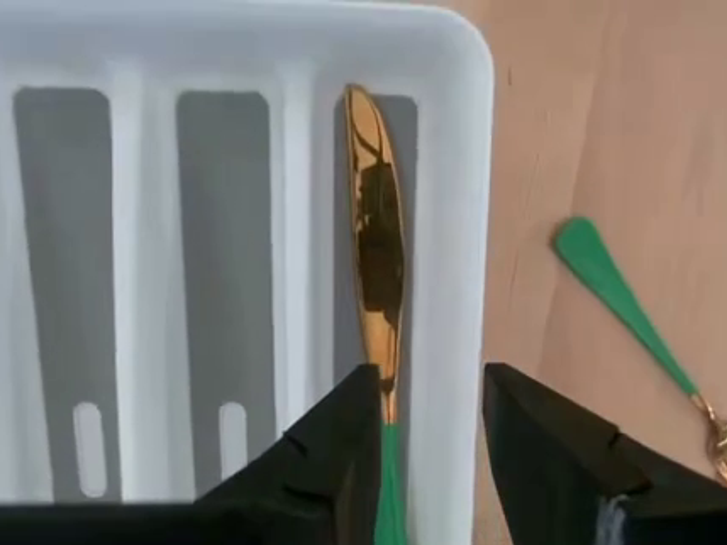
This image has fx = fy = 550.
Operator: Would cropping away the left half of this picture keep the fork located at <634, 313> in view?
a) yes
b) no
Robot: a
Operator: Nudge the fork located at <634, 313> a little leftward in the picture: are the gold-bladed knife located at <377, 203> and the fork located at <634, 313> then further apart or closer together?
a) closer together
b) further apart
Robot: a
